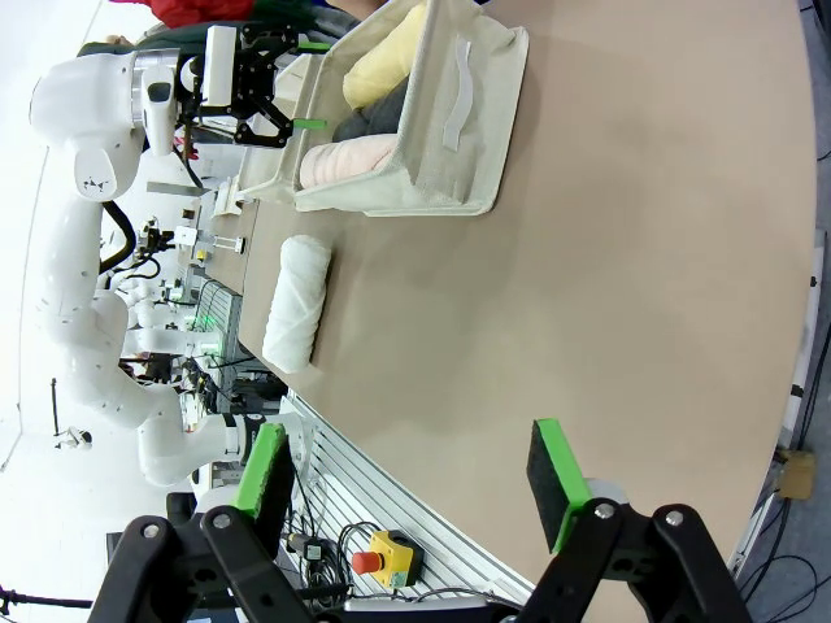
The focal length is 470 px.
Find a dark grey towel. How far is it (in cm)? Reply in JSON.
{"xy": [379, 117], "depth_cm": 51.0}
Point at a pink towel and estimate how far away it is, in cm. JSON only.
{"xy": [330, 162], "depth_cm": 52.2}
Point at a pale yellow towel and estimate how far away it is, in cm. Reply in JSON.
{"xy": [384, 65], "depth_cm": 48.5}
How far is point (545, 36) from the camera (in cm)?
41.4
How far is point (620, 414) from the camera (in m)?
0.32
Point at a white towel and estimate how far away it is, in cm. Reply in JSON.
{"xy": [299, 299], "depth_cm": 70.7}
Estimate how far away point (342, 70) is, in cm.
59.2
